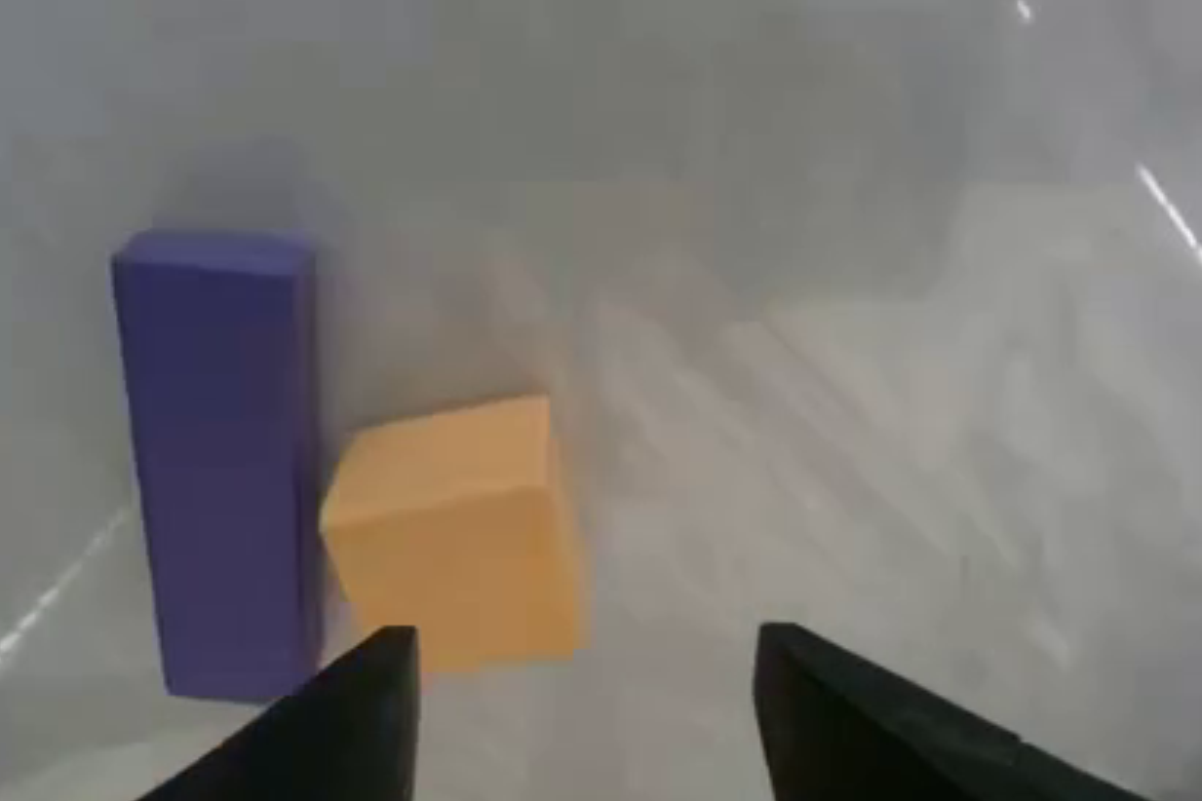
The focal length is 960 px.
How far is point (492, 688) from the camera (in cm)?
17.3
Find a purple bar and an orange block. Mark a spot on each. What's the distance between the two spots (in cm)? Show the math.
Purple bar: at (214, 460), depth: about 13.2 cm
Orange block: at (454, 536), depth: about 12.1 cm
Gap in the image plane: about 3.5 cm
Depth gap = 13.2 - 12.1 = 1.1 cm
Straight-line distance = sqrt(gap in the image plane^2 + depth gap^2) = sqrt(3.5^2 + 1.1^2) = 3.7 cm
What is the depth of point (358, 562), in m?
0.12
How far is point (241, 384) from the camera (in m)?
0.12
